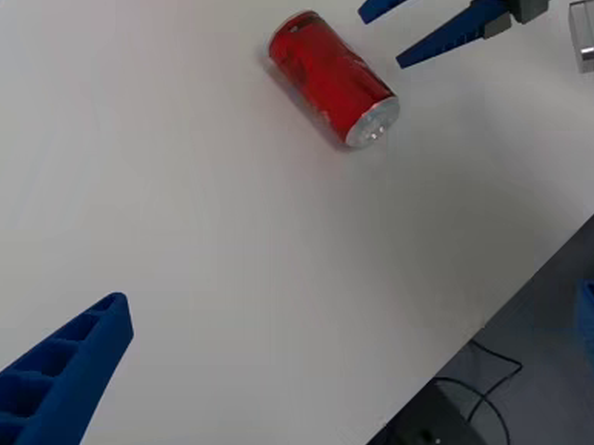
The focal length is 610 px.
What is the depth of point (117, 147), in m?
0.41
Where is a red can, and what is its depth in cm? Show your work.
Position in the image: (323, 71)
Edges: (281, 25), (383, 133)
Apparent size = sqrt((383 - 281)**2 + (133 - 25)**2) = 149 px
Physical size ~ 11.4 cm
Distance from the camera = focal length * physical size / apparent size = 610 * 11.4 / 149 = 46.7 cm
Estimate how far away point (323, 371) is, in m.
0.35
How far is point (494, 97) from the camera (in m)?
0.57
